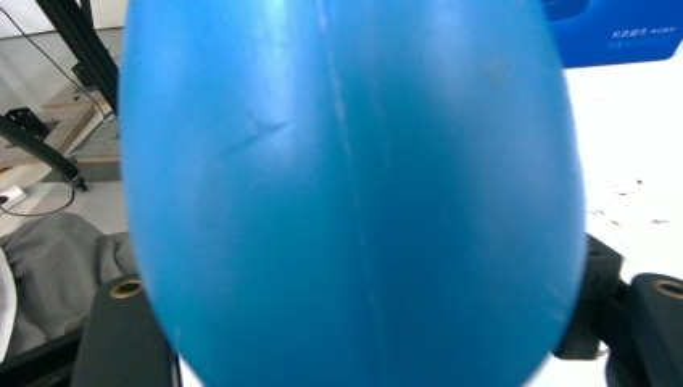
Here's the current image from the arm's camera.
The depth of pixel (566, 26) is 289 mm.
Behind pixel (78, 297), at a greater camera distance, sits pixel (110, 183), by 1022 mm.
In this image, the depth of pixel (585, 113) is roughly 269 mm.
